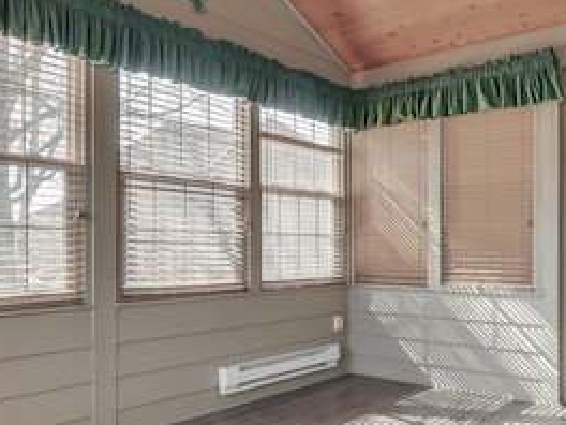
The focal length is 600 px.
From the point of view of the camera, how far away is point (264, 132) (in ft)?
15.2

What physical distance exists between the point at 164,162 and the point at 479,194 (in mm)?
2466

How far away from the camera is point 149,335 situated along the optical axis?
3.69m

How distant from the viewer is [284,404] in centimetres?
430

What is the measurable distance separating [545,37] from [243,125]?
231cm

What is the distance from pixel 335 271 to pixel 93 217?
246 centimetres

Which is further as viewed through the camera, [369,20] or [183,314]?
[369,20]

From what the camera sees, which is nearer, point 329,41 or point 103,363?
point 103,363

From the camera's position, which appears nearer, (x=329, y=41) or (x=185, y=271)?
(x=185, y=271)

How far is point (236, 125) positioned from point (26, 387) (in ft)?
7.40

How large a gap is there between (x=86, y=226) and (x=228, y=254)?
1.16m

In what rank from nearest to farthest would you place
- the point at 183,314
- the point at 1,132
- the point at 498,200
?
the point at 1,132 < the point at 183,314 < the point at 498,200

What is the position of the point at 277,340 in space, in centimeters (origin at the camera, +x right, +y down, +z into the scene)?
(-4, 100, 459)

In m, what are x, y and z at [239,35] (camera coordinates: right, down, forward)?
(-0.31, -1.25, 4.37)

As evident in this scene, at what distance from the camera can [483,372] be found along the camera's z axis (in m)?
4.56

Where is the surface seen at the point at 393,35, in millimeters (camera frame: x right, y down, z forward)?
(896, -1416, 4904)

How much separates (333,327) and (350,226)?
3.04 ft

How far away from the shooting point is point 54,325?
324 cm

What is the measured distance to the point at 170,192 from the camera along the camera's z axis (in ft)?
12.9

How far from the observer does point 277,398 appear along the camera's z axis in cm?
446

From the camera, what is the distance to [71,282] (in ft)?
11.1

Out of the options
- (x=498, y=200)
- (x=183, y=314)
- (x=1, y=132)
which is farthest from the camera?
(x=498, y=200)

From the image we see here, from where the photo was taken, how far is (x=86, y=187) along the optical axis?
3.44 metres
